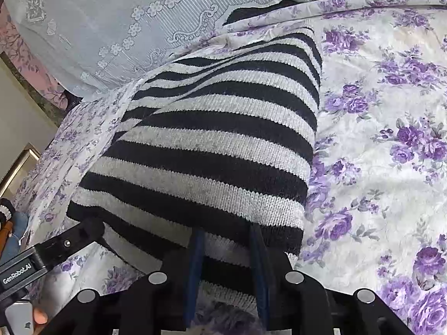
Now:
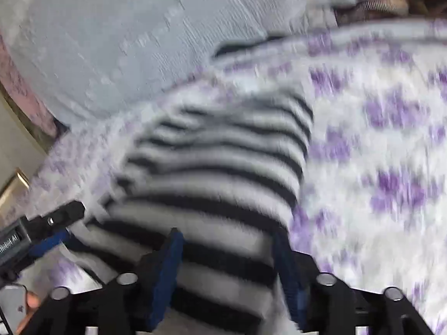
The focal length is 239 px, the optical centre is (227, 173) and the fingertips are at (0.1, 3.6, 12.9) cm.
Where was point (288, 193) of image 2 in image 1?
[303, 141]
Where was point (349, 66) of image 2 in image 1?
[365, 27]
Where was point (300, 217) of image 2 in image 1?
[317, 168]
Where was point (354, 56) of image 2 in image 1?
[370, 18]
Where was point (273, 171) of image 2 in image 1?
[285, 117]
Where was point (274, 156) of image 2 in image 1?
[285, 100]
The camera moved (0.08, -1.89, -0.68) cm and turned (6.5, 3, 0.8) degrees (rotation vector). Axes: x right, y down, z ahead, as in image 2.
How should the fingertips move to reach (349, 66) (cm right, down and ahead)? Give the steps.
Same point in image 1: (365, 27)
Lens distortion: too large to triangulate
Estimated depth ≈ 23.6 cm
Right of the camera ≈ 14.5 cm
Down from the camera ≈ -12.7 cm
From the fingertips = (right, down, depth) − fingertips = (14.5, -12.7, 23.6) − (0.1, 3.6, 12.9) = (14.4, -16.3, 10.7) cm
If I closed now, would that point be between the fingertips? no
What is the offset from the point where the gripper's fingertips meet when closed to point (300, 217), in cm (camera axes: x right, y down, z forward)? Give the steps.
Same point in image 1: (317, 168)
Lens distortion: too large to triangulate
Estimated depth ≈ 16.1 cm
Right of the camera ≈ 5.2 cm
Down from the camera ≈ 3.1 cm
From the fingertips = (right, down, depth) − fingertips = (5.2, 3.1, 16.1) − (0.1, 3.6, 12.9) = (5.1, -0.5, 3.2) cm
If I closed now, would that point be between the fingertips? no
